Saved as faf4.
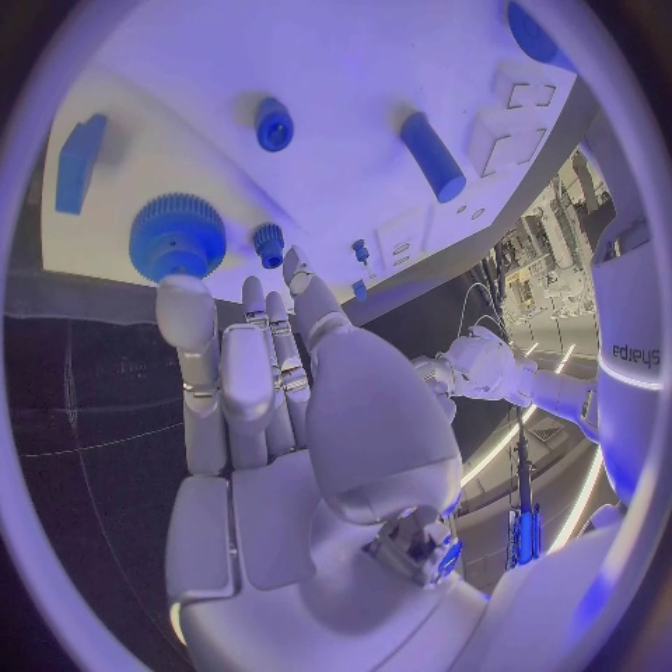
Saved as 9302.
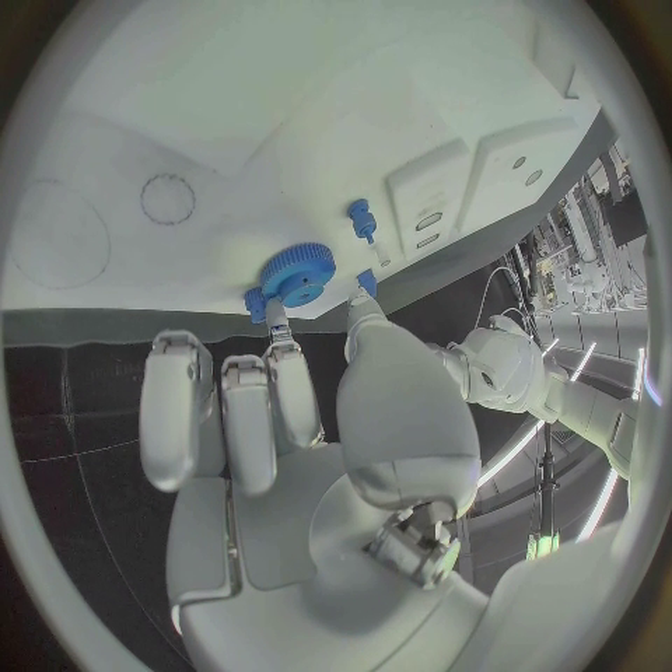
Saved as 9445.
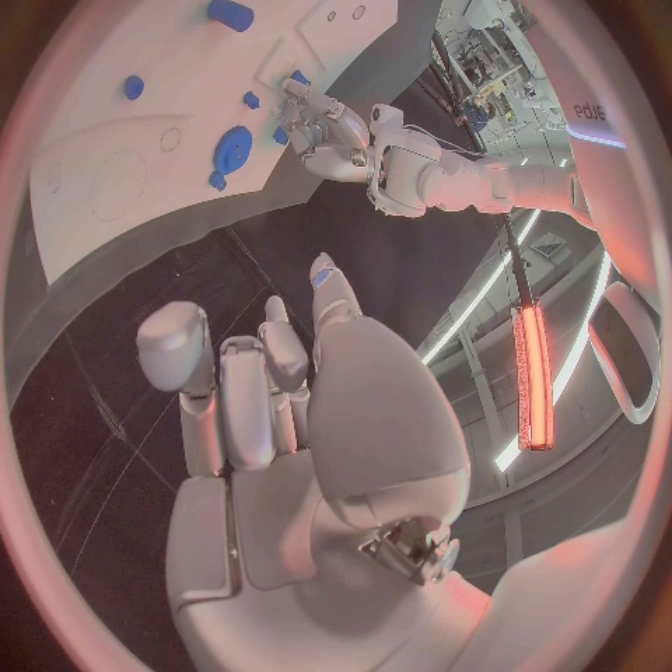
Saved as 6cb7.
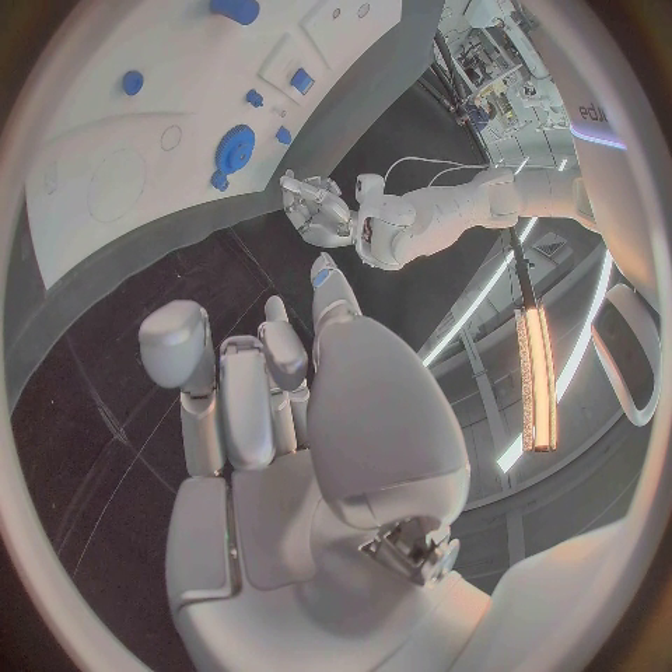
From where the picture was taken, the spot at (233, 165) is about 19.9 cm away.
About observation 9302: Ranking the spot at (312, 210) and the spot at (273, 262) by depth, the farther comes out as the spot at (273, 262).
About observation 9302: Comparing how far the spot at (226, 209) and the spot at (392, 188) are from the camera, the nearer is the spot at (226, 209).
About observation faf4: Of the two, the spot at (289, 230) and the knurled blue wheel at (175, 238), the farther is the spot at (289, 230).
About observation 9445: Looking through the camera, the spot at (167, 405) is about 53.3 cm away.
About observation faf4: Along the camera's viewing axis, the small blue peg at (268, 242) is 12.3 cm out.
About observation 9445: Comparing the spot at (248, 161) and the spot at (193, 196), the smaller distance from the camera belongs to the spot at (193, 196).
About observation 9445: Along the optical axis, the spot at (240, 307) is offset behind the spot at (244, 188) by 53.3 cm.
